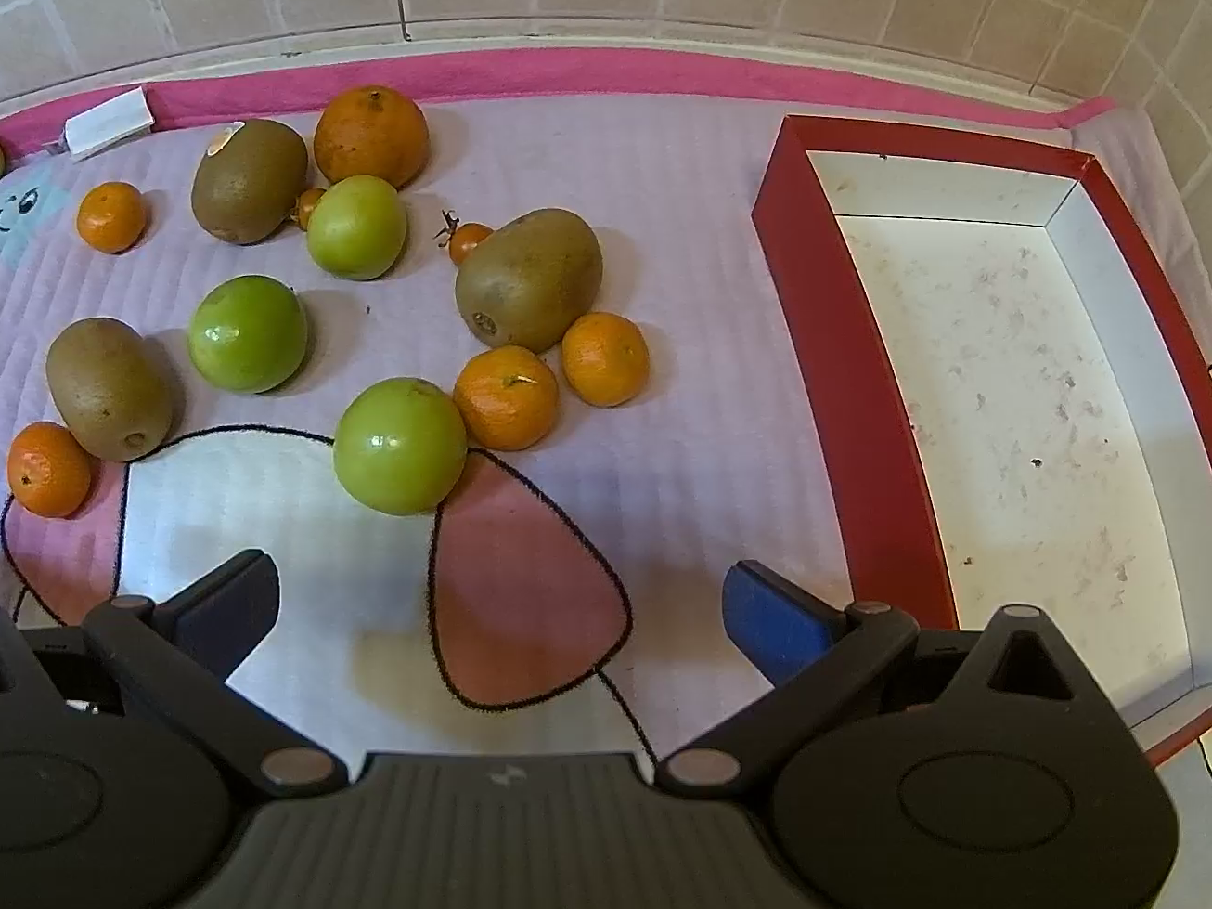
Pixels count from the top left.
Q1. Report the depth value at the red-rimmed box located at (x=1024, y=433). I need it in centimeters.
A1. Around 27.6 centimeters.

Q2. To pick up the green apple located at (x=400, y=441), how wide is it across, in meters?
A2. About 0.049 meters, judging by the image.

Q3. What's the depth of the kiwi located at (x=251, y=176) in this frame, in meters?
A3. 0.310 meters, roughly.

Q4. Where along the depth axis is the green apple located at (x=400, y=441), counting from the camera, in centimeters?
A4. It's about 24.6 centimeters away.

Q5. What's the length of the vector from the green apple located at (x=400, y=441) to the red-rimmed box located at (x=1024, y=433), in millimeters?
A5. Just about 297 millimeters.

